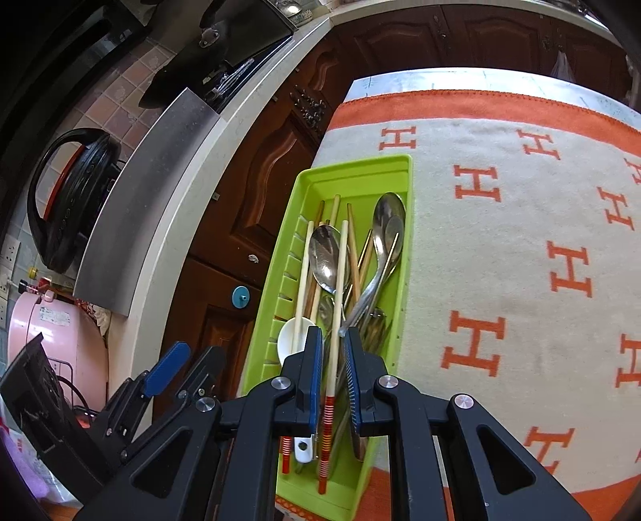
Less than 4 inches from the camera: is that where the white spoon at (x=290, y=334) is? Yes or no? no
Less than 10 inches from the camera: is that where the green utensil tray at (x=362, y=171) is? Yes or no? yes
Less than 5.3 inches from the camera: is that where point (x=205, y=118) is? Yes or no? no
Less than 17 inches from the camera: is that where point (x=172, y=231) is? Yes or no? yes
